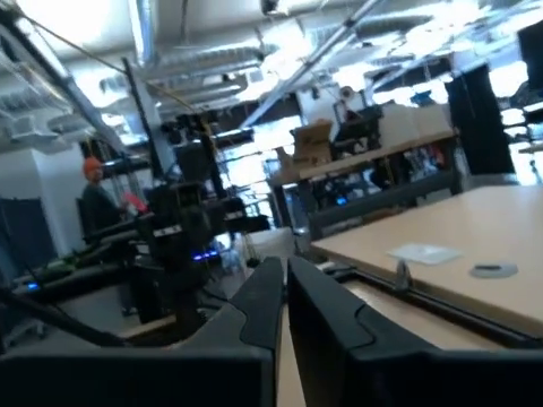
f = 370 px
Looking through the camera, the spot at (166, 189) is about 0.6 m away.
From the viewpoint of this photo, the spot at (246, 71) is 5.2 m away.
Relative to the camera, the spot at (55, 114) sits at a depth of 4.2 m.
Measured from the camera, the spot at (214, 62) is 4.7 m away.
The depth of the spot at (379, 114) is 2.6 m.
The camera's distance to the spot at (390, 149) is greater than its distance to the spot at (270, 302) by 2.4 m.
